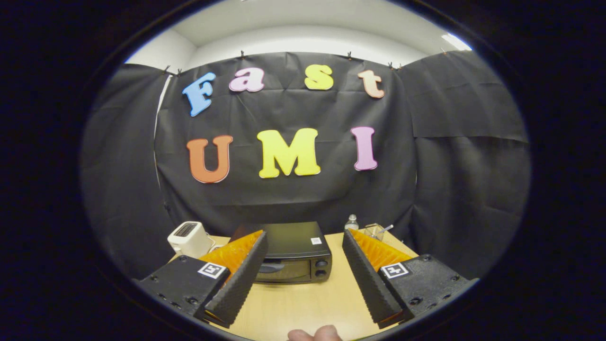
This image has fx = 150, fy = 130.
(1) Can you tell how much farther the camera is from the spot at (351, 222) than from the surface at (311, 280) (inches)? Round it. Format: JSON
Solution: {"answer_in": 7}
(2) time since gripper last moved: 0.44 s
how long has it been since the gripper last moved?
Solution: 0.44 s
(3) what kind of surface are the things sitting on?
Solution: they're on a light wood-coloured tabletop.
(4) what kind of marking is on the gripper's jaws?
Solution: each jaw has a square black-and-white marker on it.
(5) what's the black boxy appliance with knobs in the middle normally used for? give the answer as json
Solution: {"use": "toasting, baking or heating food"}
